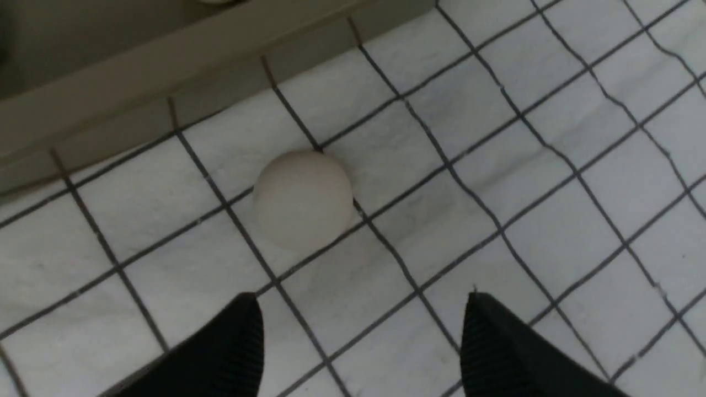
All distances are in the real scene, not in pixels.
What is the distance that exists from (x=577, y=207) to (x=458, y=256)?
2.64 inches

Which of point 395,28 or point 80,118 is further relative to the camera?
point 395,28

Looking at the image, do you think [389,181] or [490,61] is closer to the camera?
[389,181]

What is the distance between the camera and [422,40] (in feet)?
0.84

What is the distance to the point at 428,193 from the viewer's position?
9.15 inches

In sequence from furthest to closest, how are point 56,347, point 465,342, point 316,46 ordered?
point 316,46, point 56,347, point 465,342

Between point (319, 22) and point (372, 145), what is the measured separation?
93mm

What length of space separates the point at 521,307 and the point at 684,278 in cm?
8.6

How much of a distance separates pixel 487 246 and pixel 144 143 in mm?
159

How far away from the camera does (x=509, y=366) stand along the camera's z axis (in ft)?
0.29

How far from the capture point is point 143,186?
0.699ft

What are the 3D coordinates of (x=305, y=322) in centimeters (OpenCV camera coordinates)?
(-2.1, 4.9, 20.6)

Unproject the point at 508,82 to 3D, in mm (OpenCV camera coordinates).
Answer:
(79, -63, 257)

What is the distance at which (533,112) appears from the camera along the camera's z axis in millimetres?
254

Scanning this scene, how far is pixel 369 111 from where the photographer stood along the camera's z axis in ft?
0.79

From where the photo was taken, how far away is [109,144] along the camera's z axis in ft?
0.64

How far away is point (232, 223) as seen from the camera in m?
0.21

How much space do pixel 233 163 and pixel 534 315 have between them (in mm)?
151

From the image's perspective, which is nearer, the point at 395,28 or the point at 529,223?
the point at 529,223

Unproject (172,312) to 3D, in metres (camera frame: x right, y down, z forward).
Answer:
(-0.073, 0.043, 0.199)

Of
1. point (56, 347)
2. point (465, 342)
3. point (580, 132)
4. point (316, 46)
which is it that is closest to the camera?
point (465, 342)

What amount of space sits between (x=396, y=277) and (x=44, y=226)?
0.15 m

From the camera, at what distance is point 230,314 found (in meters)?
0.10
